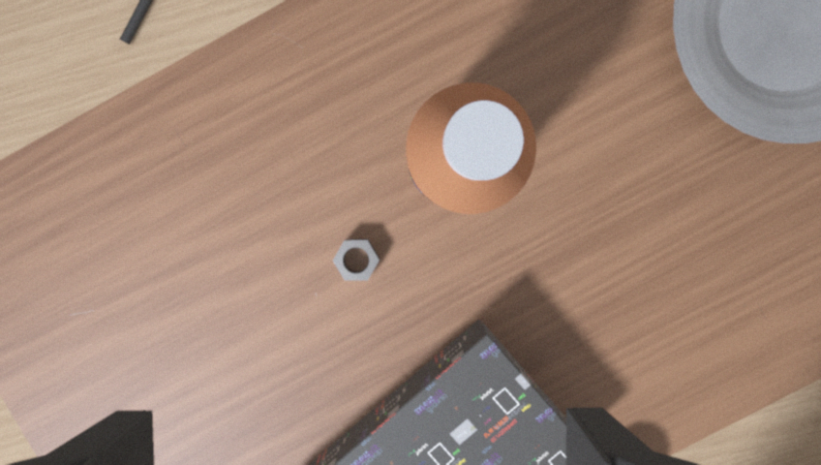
- Please identify which of the nut at 350,272 and the plate at 755,63 is closest to the gripper fingertips.
A. the nut B. the plate
- A
- how far do I still have to push forward to be even with the spot at pixel 68,77
A. 4cm B. 29cm C. 8cm D. 15cm
- B
- What's the planar correction from the current tool axis to the spot at pixel 551,236?
A. left: 10cm, up: 2cm B. right: 10cm, up: 2cm
- B
- Please estimate the fingertips' distance from the spot at pixel 250,107.
A. 12cm B. 50cm C. 32cm D. 20cm
- C
- Alignment to the bottle at 471,148, two components please: lateral and vertical.
A. left: 3cm, down: 6cm B. right: 3cm, up: 6cm C. left: 3cm, up: 6cm D. right: 3cm, down: 6cm
- B
- From the wrist camera view, is the spot at pixel 68,77 on the gripper's left side?
A. Yes B. No
- A
- depth of the bottle at 471,148
A. 8cm B. 23cm C. 13cm
- B
